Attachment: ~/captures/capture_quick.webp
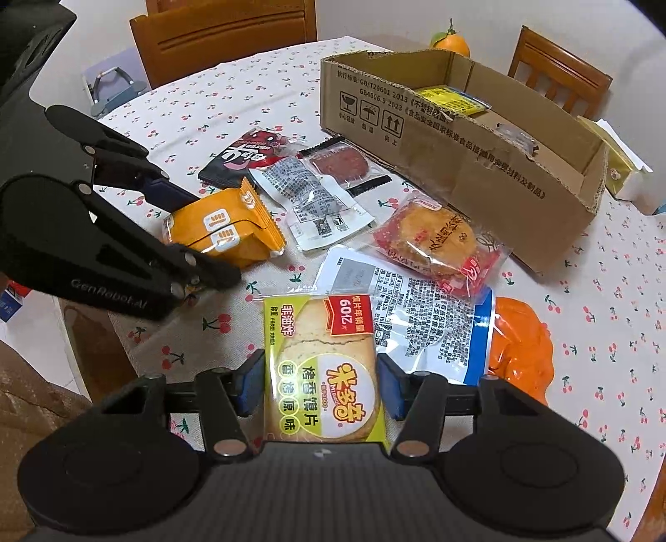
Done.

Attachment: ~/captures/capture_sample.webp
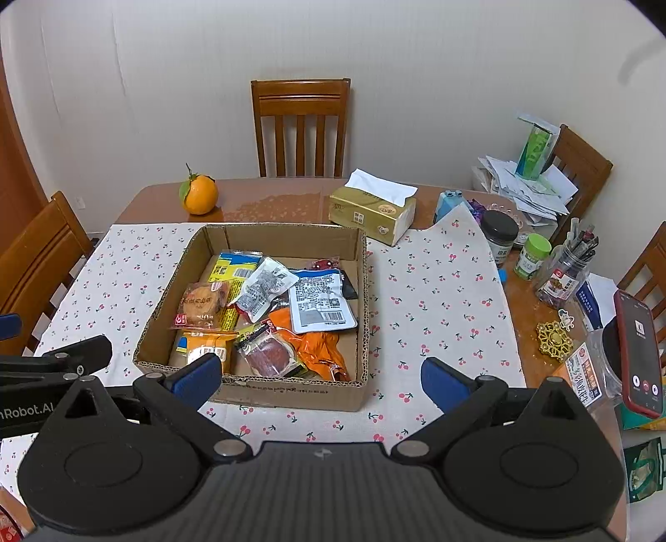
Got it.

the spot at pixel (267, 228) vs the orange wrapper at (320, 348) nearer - The orange wrapper at (320, 348).
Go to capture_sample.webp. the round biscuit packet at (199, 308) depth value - 36.7 centimetres.
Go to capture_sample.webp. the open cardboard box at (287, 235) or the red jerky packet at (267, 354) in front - The red jerky packet.
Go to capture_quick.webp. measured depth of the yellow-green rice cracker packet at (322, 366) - 13.1 centimetres.
